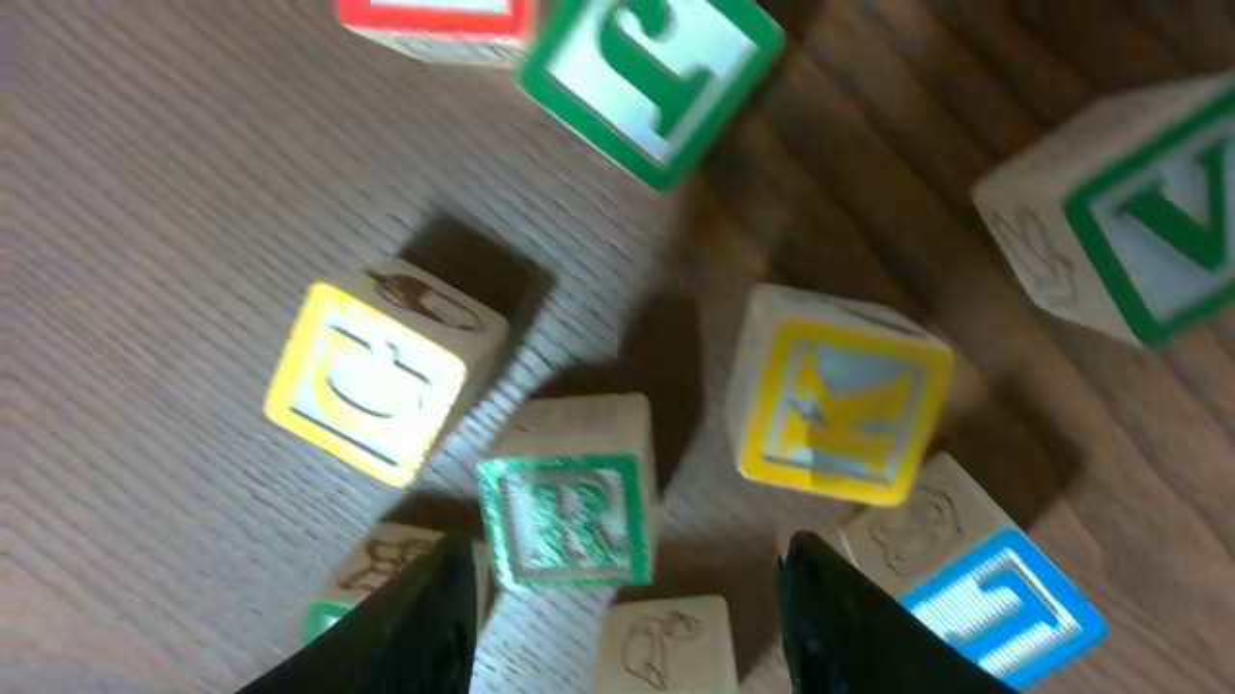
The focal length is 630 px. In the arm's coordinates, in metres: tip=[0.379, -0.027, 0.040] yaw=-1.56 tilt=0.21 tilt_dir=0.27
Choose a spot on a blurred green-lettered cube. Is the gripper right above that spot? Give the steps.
Blurred green-lettered cube: at (566, 519)
Spot straight below the gripper: (622, 505)
Error right in the picture ~ -0.010 m
Error up in the picture ~ -0.003 m
Picture right, in the arm's axes = (cos(yaw), sin(yaw)) = (cos(-1.56), sin(-1.56)) = (0.011, -1.000)
Picture up, in the arm's axes = (-sin(yaw), cos(yaw)) = (1.000, 0.011)
Move = error right * picture right + error up * picture up = -0.010 * (0.011, -1.000) + (-0.003) * (1.000, 0.011) = (-0.003, 0.010) m
Goal = tip + move = (0.379, -0.027) + (-0.003, 0.010) = (0.376, -0.017) m
Distance to move = sqrt((-0.003)**2 + 0.010**2) = 0.010 m
Lined up (within 0.02 m)? 0.010 < 0.02, so yes
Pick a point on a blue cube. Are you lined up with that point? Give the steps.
Blue cube: at (1004, 608)
Spot straight below the gripper: (622, 505)
Error right in the picture ~ 0.070 m
Error up in the picture ~ -0.017 m
Picture right, in the arm's axes = (cos(yaw), sin(yaw)) = (cos(-1.56), sin(-1.56)) = (0.011, -1.000)
Picture up, in the arm's axes = (-sin(yaw), cos(yaw)) = (1.000, 0.011)
Move = error right * picture right + error up * picture up = 0.070 * (0.011, -1.000) + (-0.017) * (1.000, 0.011) = (-0.016, -0.070) m
Goal = tip + move = (0.379, -0.027) + (-0.016, -0.070) = (0.363, -0.097) m
Distance to move = sqrt((-0.016)**2 + (-0.070)**2) = 0.072 m
Lined up (within 0.02 m)? 0.072 >= 0.02, so no
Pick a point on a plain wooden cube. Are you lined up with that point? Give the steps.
Plain wooden cube: at (664, 646)
Spot straight below the gripper: (622, 505)
Error right in the picture ~ 0.010 m
Error up in the picture ~ -0.041 m
Picture right, in the arm's axes = (cos(yaw), sin(yaw)) = (cos(-1.56), sin(-1.56)) = (0.011, -1.000)
Picture up, in the arm's axes = (-sin(yaw), cos(yaw)) = (1.000, 0.011)
Move = error right * picture right + error up * picture up = 0.010 * (0.011, -1.000) + (-0.041) * (1.000, 0.011) = (-0.041, -0.010) m
Goal = tip + move = (0.379, -0.027) + (-0.041, -0.010) = (0.338, -0.037) m
Distance to move = sqrt((-0.041)**2 + (-0.010)**2) = 0.042 m
Lined up (within 0.02 m)? 0.042 >= 0.02, so no
